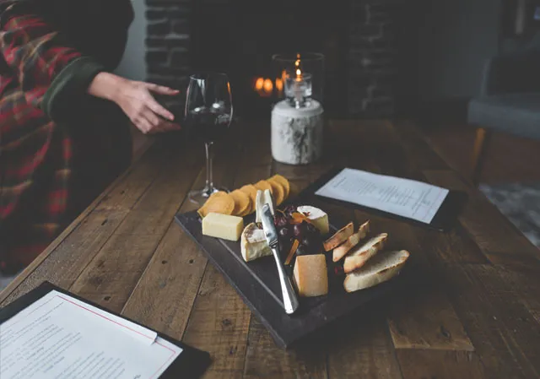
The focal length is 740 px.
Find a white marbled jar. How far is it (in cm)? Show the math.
Pixel: (297, 132)
Edges: (293, 164), (300, 107)
Span in pixels = sqrt((300 - 293)^2 + (164 - 107)^2) = 57 px
Physical span: about 11.1 cm
Depth = focal length * physical span / span in pixels = 740 * 11.1 / 57 = 144.1 cm
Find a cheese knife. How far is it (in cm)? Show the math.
Pixel: (281, 269)
Edges: (264, 204), (293, 312)
Span in pixels = sqrt((293 - 264)^2 + (312 - 204)^2) = 112 px
Physical span: about 15.0 cm
Depth = focal length * physical span / span in pixels = 740 * 15.0 / 112 = 99.1 cm
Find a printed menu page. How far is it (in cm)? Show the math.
Pixel: (386, 193)
Edges: (321, 186), (441, 203)
Span in pixels = sqrt((441 - 321)^2 + (203 - 186)^2) = 121 px
Physical span: about 21.1 cm
Depth = focal length * physical span / span in pixels = 740 * 21.1 / 121 = 129.0 cm
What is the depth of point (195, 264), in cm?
108.2
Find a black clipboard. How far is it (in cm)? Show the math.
Pixel: (437, 221)
Edges: (307, 187), (457, 214)
Span in pixels = sqrt((457 - 307)^2 + (214 - 187)^2) = 152 px
Physical span: about 25.5 cm
Depth = focal length * physical span / span in pixels = 740 * 25.5 / 152 = 124.1 cm
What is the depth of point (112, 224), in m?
1.189
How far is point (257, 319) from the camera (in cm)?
97.5
